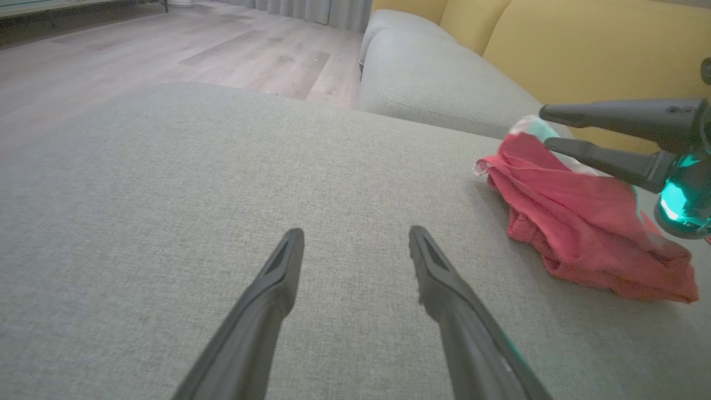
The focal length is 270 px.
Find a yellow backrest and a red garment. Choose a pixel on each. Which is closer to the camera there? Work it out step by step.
Yellow backrest: pixel (586, 50), depth: about 77.3 cm
Red garment: pixel (574, 218), depth: about 21.3 cm
Depths: 21.3 < 77.3
Closer to the camera: red garment
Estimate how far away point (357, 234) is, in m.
0.222
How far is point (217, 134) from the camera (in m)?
0.300
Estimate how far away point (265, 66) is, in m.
1.667
